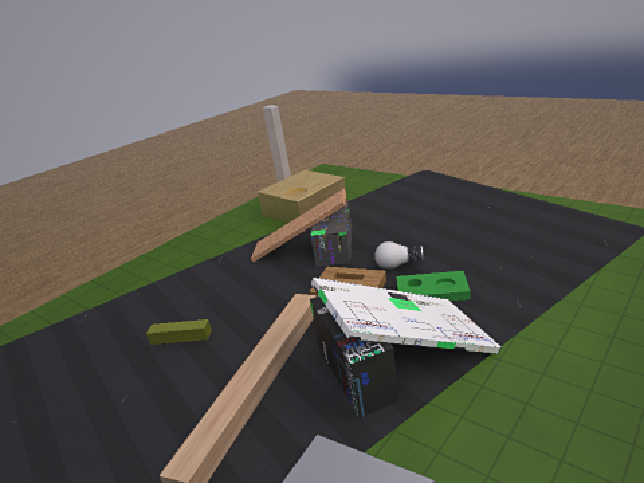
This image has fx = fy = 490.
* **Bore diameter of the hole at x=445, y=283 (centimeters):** 1.9
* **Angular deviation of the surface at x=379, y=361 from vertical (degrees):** 1
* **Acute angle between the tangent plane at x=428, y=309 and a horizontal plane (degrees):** 29
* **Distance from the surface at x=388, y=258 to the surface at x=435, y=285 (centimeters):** 6.1
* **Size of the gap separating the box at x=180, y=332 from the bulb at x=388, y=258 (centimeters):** 17.9
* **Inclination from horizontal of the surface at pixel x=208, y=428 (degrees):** 0
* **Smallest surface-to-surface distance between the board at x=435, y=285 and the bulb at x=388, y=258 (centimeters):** 1.9
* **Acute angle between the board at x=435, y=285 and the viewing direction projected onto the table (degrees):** 81
